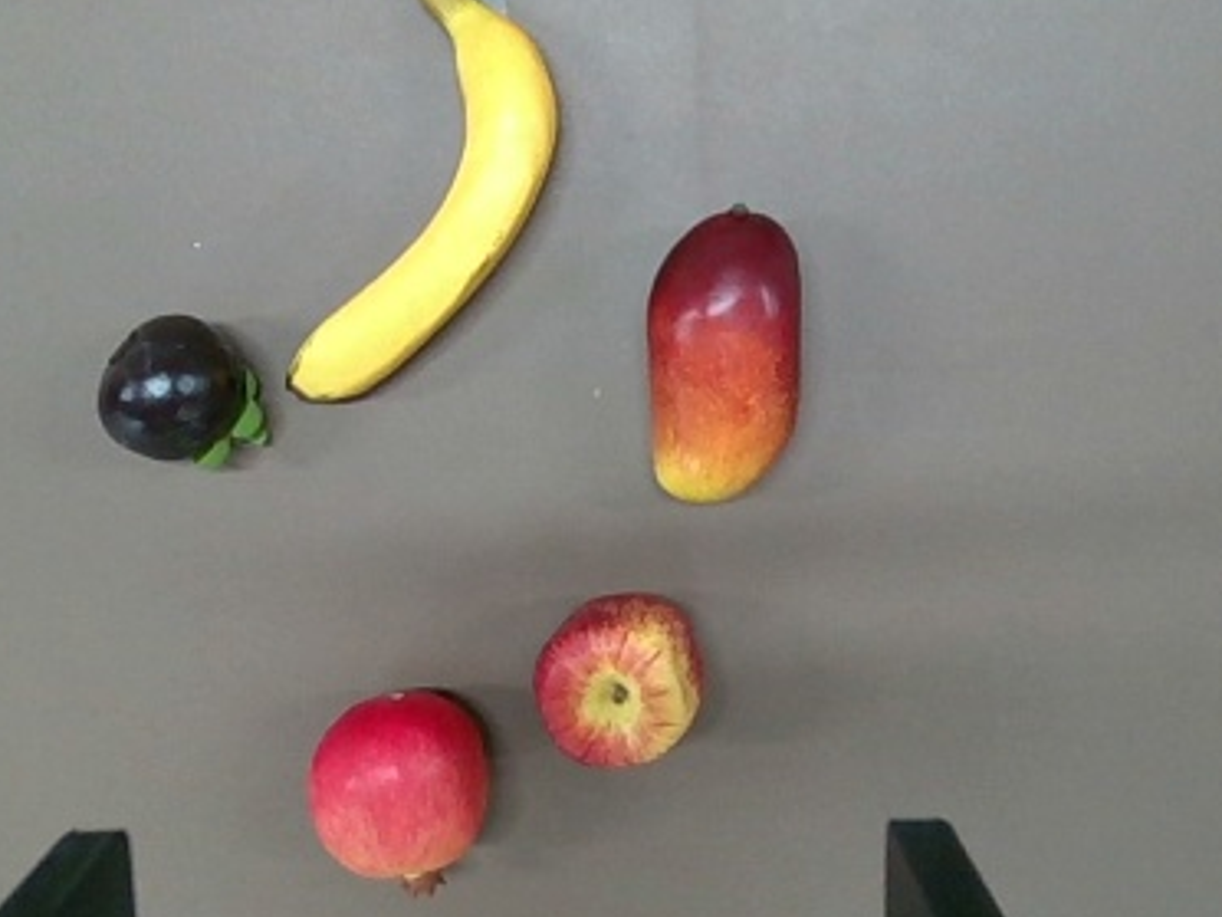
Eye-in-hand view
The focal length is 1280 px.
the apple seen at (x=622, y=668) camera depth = 51.5 centimeters
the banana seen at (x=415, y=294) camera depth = 53.3 centimeters
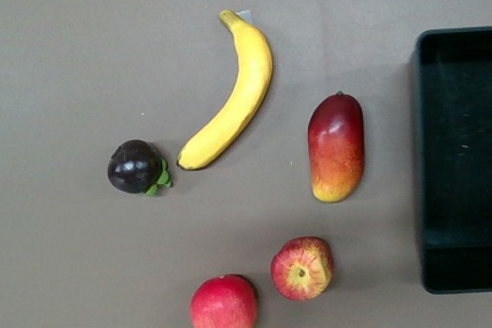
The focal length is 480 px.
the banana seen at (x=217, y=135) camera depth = 54.3 centimeters
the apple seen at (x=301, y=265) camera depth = 52.4 centimeters
